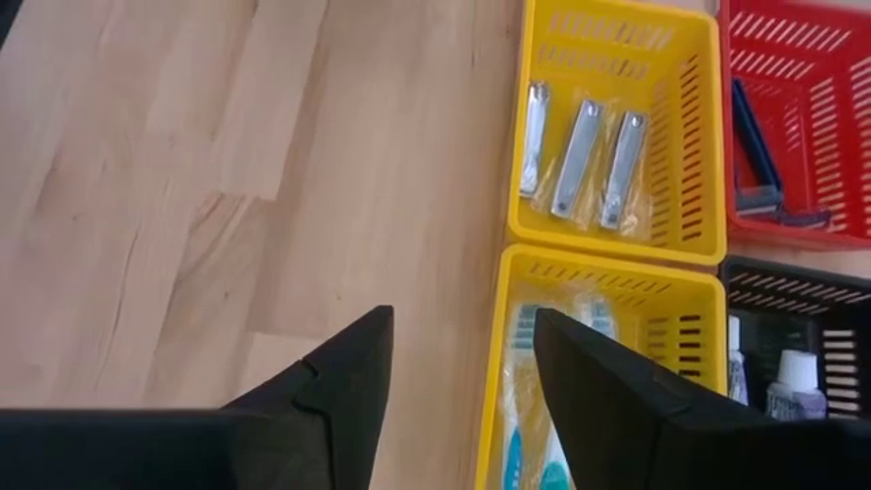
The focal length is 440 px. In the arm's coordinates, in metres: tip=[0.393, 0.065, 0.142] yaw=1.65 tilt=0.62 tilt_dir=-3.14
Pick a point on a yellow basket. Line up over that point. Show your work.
Yellow basket: pixel (633, 52)
Spot straight below the gripper: (436, 348)
Error right in the picture ≈ 0.124 m
Error up in the picture ≈ 0.185 m
Picture right, in the arm's axes = (cos(yaw), sin(yaw)) = (cos(1.65), sin(1.65)) = (-0.079, 0.997)
Picture up, in the arm's axes = (-sin(yaw), cos(yaw)) = (-0.997, -0.079)
Move = error right * picture right + error up * picture up = 0.124 * (-0.079, 0.997) + 0.185 * (-0.997, -0.079) = (-0.194, 0.109) m
Target = tip + move = (0.393, 0.065) + (-0.194, 0.109) = (0.199, 0.174) m
Distance to move = sqrt((-0.194)^2 + 0.109^2) = 0.223 m
Lined up before the move (within 0.02 m)? 0.223 >= 0.02, so no
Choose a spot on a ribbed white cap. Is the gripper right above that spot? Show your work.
Ribbed white cap: pixel (796, 373)
Spot straight below the gripper: (436, 348)
Error right in the picture ≈ 0.199 m
Error up in the picture ≈ -0.014 m
Picture right, in the arm's axes = (cos(yaw), sin(yaw)) = (cos(1.65), sin(1.65)) = (-0.079, 0.997)
Picture up, in the arm's axes = (-sin(yaw), cos(yaw)) = (-0.997, -0.079)
Move = error right * picture right + error up * picture up = 0.199 * (-0.079, 0.997) + (-0.014) * (-0.997, -0.079) = (-0.002, 0.200) m
Target = tip + move = (0.393, 0.065) + (-0.002, 0.200) = (0.391, 0.265) m
Distance to move = sqrt((-0.002)^2 + 0.200^2) = 0.200 m
Lined up (within 0.02 m)? 0.200 >= 0.02, so no
